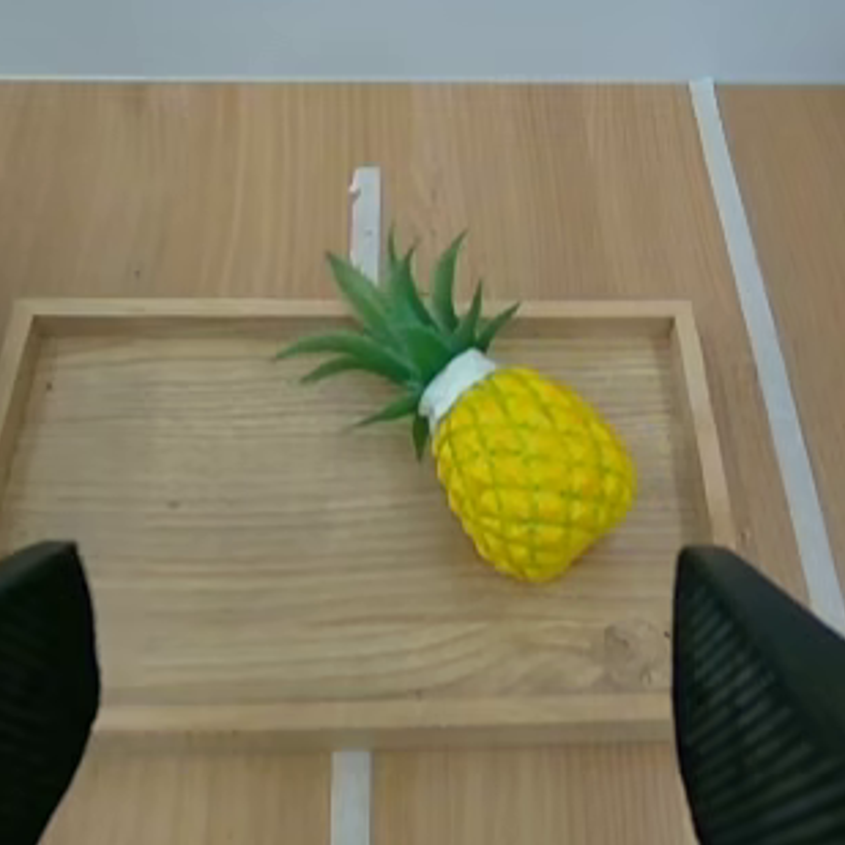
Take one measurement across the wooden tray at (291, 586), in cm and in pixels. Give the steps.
Actual span: about 15.7 cm
Edges: (335, 745), (338, 307)
Span in the image = sqrt((338 - 335)^2 + (745 - 307)^2) = 438 px
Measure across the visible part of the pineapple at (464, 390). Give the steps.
Actual span: about 13.0 cm
Edges: (330, 257), (605, 531)
Span in the image = sqrt((605 - 330)^2 + (531 - 257)^2) = 388 px
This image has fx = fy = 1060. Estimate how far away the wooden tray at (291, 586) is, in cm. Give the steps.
Distance from the camera = focal length * actual span / span in the image = 1060 * 15.7 / 438 = 38.0 cm
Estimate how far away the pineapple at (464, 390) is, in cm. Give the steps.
Distance from the camera = focal length * actual span / span in the image = 1060 * 13.0 / 388 = 35.5 cm
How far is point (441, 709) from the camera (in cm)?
32.0
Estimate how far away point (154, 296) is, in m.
0.43
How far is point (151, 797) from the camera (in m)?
0.32
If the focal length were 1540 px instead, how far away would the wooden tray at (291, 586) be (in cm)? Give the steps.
Distance from the camera = focal length * actual span / span in the image = 1540 * 15.7 / 438 = 55.2 cm
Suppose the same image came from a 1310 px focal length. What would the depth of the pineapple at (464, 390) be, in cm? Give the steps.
Distance from the camera = focal length * actual span / span in the image = 1310 * 13.0 / 388 = 43.9 cm
